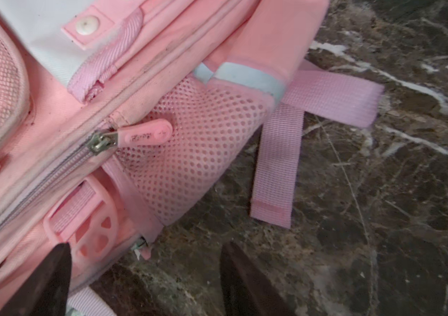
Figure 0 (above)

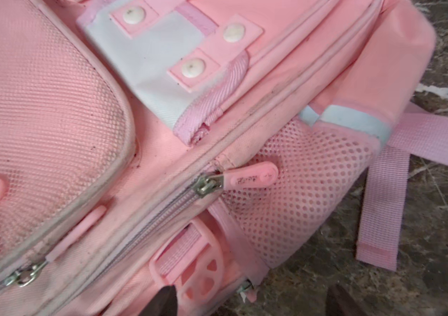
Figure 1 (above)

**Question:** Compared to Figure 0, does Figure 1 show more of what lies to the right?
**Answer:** No

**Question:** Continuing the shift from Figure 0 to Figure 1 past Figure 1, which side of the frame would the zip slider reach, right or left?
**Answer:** Right

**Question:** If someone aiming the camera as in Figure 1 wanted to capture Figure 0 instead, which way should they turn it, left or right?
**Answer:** Right

